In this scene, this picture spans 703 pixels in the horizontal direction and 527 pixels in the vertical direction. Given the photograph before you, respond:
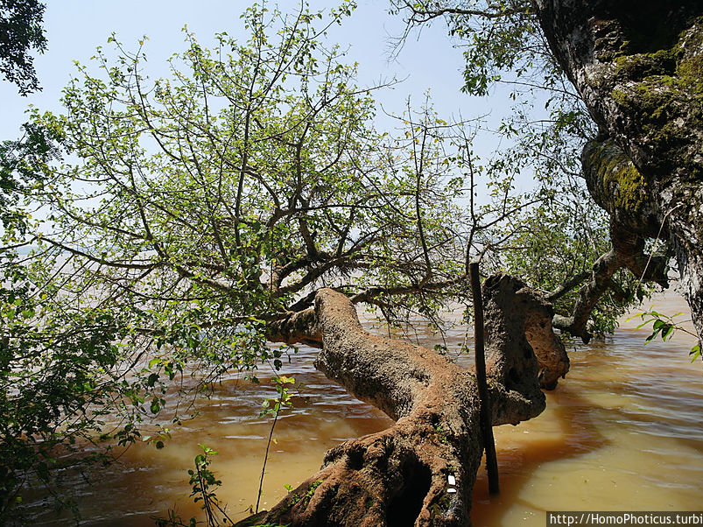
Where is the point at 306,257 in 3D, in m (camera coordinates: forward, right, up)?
(8.59, -0.86, 0.11)

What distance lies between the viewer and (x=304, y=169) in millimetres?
7532

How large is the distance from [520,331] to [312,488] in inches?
154

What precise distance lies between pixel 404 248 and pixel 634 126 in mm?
5214

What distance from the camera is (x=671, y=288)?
25.2 m

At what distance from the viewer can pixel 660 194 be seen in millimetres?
2577

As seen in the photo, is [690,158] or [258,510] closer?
[690,158]

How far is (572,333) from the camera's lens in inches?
333

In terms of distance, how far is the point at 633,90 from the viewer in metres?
2.84

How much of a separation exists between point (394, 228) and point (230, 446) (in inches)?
165

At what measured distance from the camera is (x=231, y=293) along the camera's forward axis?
4927 millimetres

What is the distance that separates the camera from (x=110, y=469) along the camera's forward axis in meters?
5.64

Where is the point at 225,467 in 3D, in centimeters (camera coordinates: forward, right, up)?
(550, -155, -249)

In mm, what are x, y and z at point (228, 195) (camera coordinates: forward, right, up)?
(7530, -2059, 1139)

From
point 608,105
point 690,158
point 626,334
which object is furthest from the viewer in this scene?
point 626,334

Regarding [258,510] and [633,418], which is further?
[633,418]

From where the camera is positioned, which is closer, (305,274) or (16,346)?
(16,346)

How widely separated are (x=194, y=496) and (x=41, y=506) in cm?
156

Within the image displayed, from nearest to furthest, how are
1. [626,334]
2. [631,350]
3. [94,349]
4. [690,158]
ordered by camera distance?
[690,158] < [94,349] < [631,350] < [626,334]

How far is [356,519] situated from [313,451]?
3539 millimetres

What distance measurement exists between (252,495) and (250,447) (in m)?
1.50

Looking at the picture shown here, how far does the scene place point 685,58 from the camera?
9.17 ft

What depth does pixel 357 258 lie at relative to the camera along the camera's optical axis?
803 centimetres
